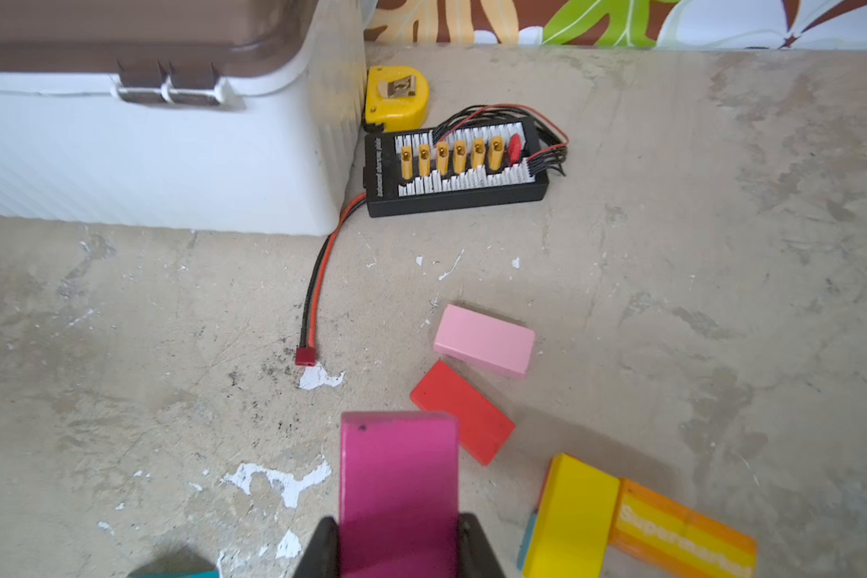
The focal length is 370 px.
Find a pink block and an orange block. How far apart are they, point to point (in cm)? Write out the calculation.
Pink block: at (397, 449), depth ≈ 9.0 cm
Orange block: at (669, 536), depth ≈ 17.1 cm
Gap across the image ≈ 14.2 cm
Depth gap = 17.1 - 9.0 = 8.1 cm
Distance = √(gap across the image² + depth gap²) = √(14.2² + 8.1²) = 16.3 cm
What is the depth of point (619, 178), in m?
0.296
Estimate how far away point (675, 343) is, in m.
0.245
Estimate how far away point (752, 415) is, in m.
0.226
